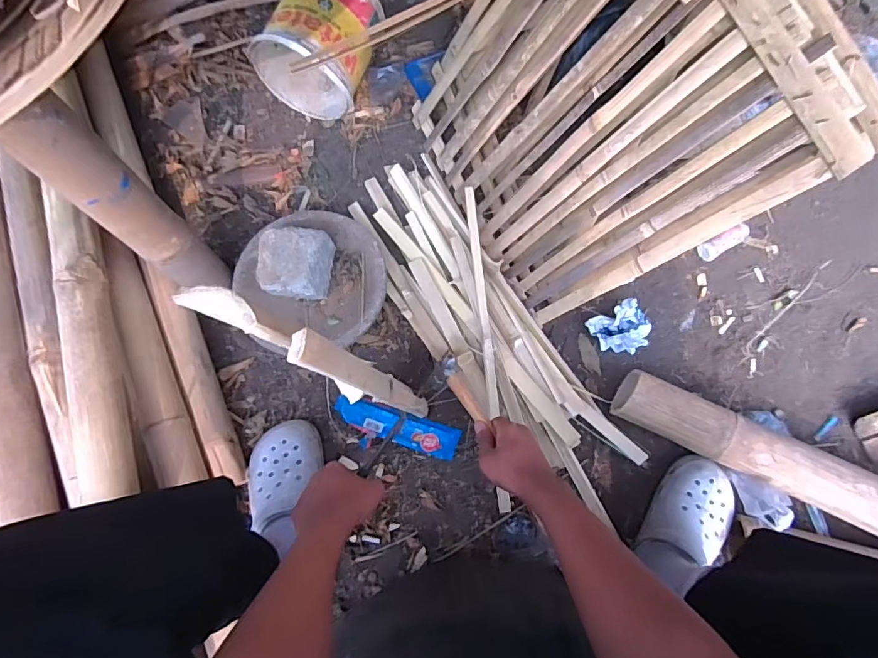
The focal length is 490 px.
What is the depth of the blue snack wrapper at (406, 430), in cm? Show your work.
Endpoints: (333, 408), (458, 447)
Actual size ~ 21.8 cm
Size in pixels = sqrt((458 - 333)**2 + (447 - 408)**2) = 131 px
Depth = focal length * actual size / size in pixels = 490 * 21.8 / 131 = 81.5 cm
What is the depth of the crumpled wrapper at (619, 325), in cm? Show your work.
Endpoints: (599, 349), (648, 318)
Actual size ~ 9.7 cm
Size in pixels = sqrt((648 - 599)**2 + (349 - 318)**2) = 58 px
Depth = focal length * actual size / size in pixels = 490 * 9.7 / 58 = 81.9 cm
